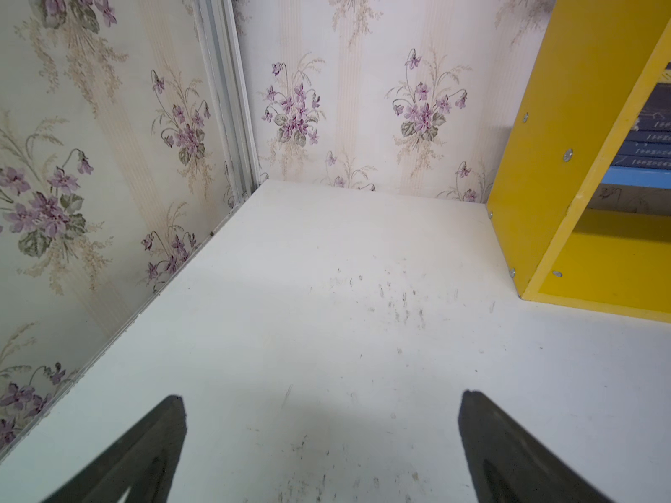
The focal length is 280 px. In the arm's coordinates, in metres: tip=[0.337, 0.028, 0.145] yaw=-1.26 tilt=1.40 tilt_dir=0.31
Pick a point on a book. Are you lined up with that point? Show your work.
Book: pixel (653, 151)
Spot straight below the gripper: below the image
Error right in the image ≈ 0.250 m
Error up in the image ≈ 0.160 m
Image right, in the arm's axes = (cos(yaw), sin(yaw)) = (cos(-1.26), sin(-1.26)) = (0.306, -0.952)
Image up, in the arm's axes = (-sin(yaw), cos(yaw)) = (0.952, 0.306)
Move = error right * image right + error up * image up = 0.250 * (0.306, -0.952) + 0.160 * (0.952, 0.306) = (0.229, -0.189) m
Target = tip + move = (0.337, 0.028) + (0.229, -0.189) = (0.566, -0.161) m
Distance to move = sqrt(0.229^2 + (-0.189)^2) = 0.297 m
Lined up (within 0.02 m)? 0.297 >= 0.02, so no
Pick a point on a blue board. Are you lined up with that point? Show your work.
Blue board: pixel (636, 177)
Spot straight below the gripper: below the image
Error right in the image ≈ 0.247 m
Error up in the image ≈ 0.158 m
Image right, in the arm's axes = (cos(yaw), sin(yaw)) = (cos(-1.26), sin(-1.26)) = (0.306, -0.952)
Image up, in the arm's axes = (-sin(yaw), cos(yaw)) = (0.952, 0.306)
Move = error right * image right + error up * image up = 0.247 * (0.306, -0.952) + 0.158 * (0.952, 0.306) = (0.226, -0.187) m
Target = tip + move = (0.337, 0.028) + (0.226, -0.187) = (0.563, -0.159) m
Distance to move = sqrt(0.226^2 + (-0.187)^2) = 0.293 m
Lined up (within 0.02 m)? 0.293 >= 0.02, so no
